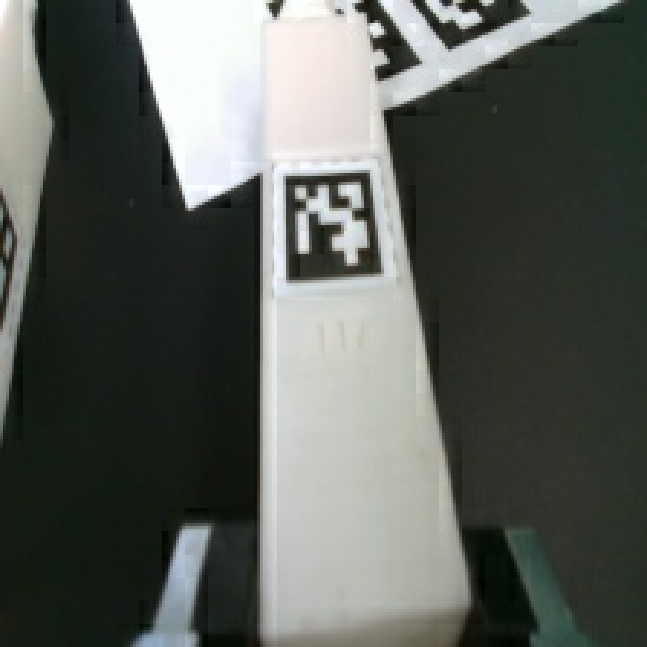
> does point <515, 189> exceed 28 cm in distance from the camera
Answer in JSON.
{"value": false}
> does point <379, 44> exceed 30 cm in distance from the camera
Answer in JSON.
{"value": false}
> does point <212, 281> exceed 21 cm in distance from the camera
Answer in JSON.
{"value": false}
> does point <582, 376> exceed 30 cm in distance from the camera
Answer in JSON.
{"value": false}
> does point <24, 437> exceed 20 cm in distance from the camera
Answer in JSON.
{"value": false}
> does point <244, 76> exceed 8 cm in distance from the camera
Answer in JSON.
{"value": true}
